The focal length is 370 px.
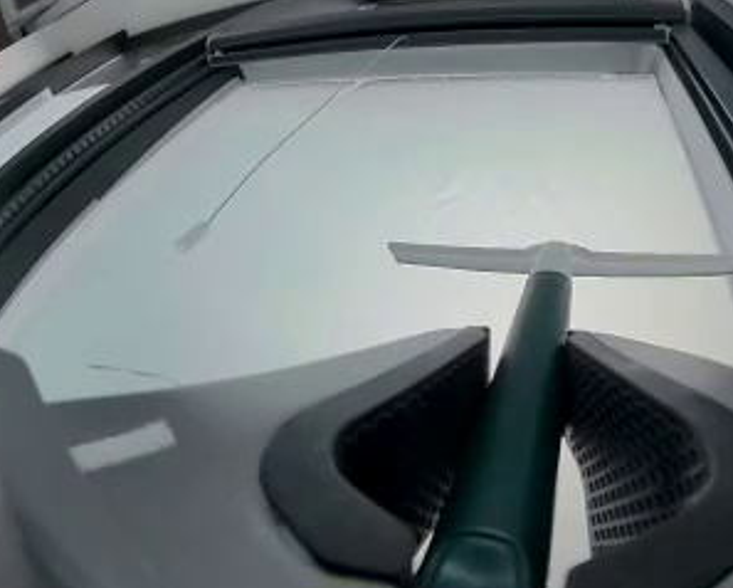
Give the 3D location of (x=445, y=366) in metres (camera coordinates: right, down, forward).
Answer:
(0.017, 0.017, 0.091)

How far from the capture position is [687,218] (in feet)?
0.712

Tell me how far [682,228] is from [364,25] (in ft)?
1.587

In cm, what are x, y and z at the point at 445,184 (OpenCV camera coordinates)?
(7.0, -10.1, 34.2)

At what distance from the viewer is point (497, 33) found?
36.6 centimetres

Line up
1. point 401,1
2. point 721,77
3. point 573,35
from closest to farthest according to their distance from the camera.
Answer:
point 721,77
point 573,35
point 401,1

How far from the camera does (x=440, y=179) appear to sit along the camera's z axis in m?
0.349

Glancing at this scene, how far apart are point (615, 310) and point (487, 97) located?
33.6 centimetres

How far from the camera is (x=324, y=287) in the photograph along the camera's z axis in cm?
31.7

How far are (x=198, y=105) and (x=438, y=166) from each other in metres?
0.503

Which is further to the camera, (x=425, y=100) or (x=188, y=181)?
(x=188, y=181)

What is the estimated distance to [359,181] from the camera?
1.274 feet

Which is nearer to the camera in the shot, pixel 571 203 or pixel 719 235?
pixel 719 235

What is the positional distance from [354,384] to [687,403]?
0.064 m

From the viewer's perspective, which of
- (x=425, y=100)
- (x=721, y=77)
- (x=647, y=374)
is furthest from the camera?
(x=425, y=100)

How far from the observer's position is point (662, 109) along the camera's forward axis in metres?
0.291

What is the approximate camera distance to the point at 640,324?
198 mm

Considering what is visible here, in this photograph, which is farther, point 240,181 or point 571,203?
point 240,181

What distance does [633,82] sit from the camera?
337 millimetres

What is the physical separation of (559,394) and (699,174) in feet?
0.908

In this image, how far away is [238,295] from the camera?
1.130 feet

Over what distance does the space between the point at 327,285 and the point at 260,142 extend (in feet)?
0.978

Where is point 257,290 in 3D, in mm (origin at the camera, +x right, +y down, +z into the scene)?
(-90, -1, 340)
